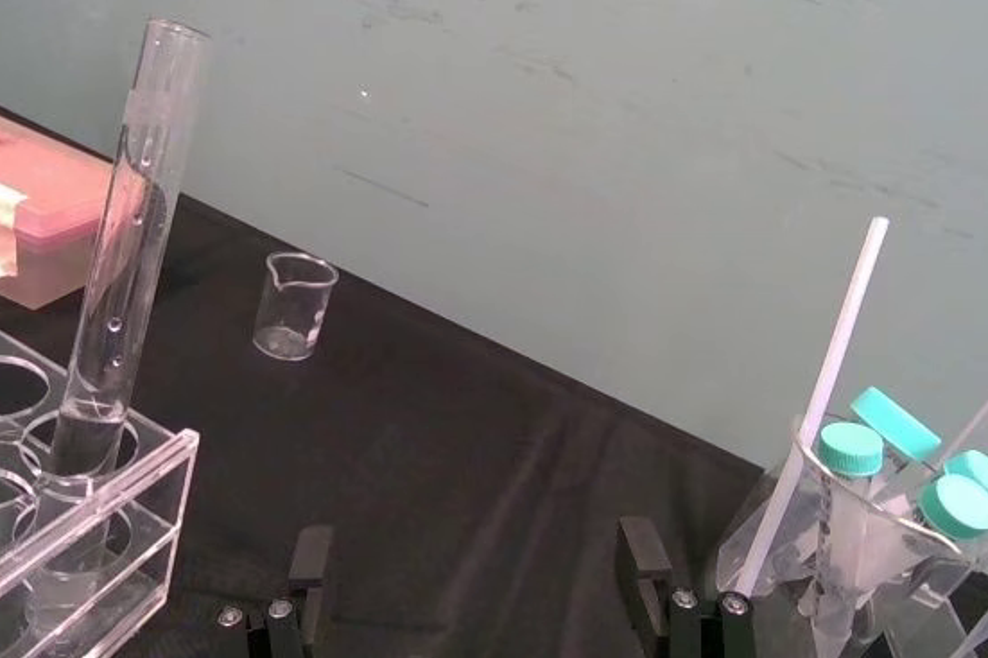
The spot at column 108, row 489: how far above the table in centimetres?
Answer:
7.6 cm
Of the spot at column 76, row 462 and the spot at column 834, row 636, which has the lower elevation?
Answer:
the spot at column 834, row 636
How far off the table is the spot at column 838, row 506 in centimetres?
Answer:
8.7 cm
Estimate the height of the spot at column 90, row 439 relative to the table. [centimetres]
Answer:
8.4 cm
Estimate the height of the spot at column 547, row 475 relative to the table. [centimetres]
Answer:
0.0 cm
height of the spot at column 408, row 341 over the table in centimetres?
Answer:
0.0 cm
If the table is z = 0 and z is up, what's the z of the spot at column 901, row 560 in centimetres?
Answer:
8.0 cm
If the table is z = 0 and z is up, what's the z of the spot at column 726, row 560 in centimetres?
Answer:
2.2 cm
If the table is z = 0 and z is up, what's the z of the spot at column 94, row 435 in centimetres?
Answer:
8.6 cm
